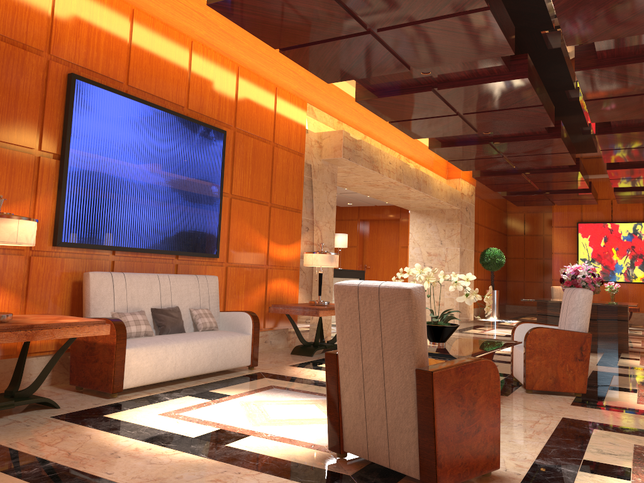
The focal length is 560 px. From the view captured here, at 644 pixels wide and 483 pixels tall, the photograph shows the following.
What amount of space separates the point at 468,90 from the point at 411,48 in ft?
4.84

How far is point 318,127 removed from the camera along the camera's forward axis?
8.38 metres

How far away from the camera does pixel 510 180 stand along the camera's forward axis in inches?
490

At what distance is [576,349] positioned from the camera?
196 inches

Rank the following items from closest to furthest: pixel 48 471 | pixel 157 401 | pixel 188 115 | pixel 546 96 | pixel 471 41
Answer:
pixel 48 471 < pixel 157 401 < pixel 471 41 < pixel 188 115 < pixel 546 96

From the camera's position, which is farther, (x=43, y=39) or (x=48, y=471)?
(x=43, y=39)

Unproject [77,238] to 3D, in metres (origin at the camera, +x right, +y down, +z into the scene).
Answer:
(-2.05, 0.16, 4.68)

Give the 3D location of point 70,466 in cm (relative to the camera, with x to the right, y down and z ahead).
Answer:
(-123, 121, 273)

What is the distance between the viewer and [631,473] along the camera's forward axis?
2967mm

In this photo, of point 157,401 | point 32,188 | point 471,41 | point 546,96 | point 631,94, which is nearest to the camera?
point 157,401

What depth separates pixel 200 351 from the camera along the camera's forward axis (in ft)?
16.2

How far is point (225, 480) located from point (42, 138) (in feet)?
10.4

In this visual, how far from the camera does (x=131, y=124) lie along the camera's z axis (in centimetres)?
519

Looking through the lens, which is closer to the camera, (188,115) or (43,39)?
(43,39)

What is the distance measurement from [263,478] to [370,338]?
0.84 m

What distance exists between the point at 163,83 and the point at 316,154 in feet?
10.3

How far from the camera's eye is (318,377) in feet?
17.8

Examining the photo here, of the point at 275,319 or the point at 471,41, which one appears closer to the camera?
the point at 471,41

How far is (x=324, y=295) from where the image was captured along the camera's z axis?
845 cm

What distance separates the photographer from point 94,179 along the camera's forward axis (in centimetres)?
483

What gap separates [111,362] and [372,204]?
11.3m

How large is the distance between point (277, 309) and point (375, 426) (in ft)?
13.5

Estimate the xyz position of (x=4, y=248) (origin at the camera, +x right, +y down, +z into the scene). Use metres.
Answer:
(-2.39, 0.22, 4.19)
